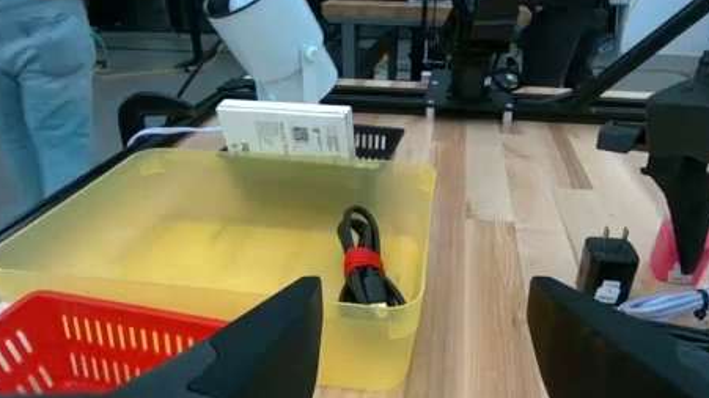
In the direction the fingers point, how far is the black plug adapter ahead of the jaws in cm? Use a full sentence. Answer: The forward distance from the fingertips along the approach axis to the black plug adapter is 22.0 cm.
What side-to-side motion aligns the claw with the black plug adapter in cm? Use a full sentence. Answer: The TCP must translate sideways to align with the black plug adapter, by 14.4 cm to the right.
